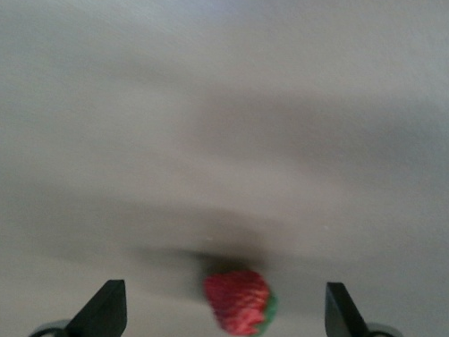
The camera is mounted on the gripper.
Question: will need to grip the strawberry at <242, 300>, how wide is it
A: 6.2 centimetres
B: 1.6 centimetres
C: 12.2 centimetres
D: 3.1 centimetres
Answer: D

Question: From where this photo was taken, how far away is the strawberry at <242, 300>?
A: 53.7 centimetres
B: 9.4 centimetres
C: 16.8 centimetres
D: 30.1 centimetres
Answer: C

